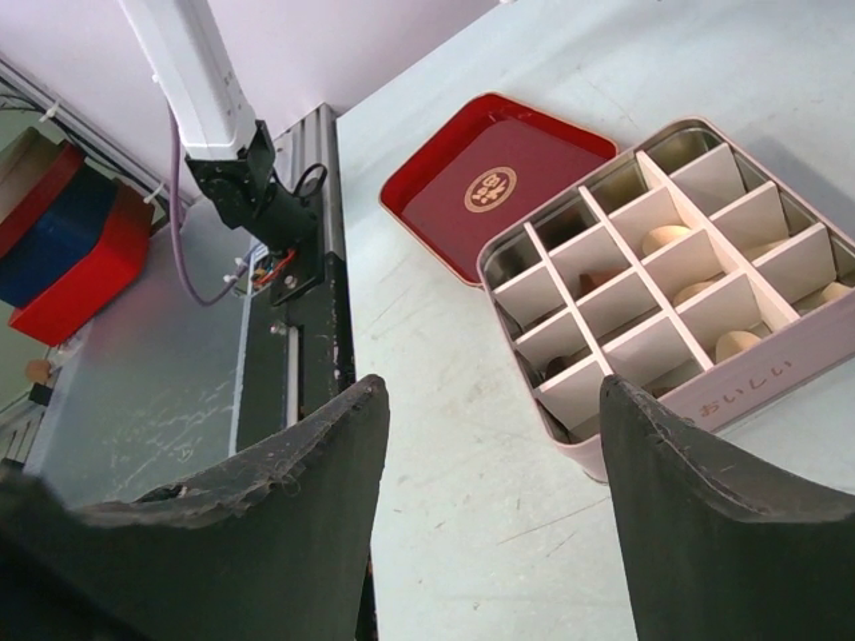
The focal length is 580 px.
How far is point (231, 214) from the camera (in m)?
0.595
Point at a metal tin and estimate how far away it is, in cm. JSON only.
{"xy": [608, 307], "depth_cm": 35.2}
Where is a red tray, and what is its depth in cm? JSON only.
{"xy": [506, 154], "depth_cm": 56.3}
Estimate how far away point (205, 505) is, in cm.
7.0
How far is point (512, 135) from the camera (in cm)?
57.7
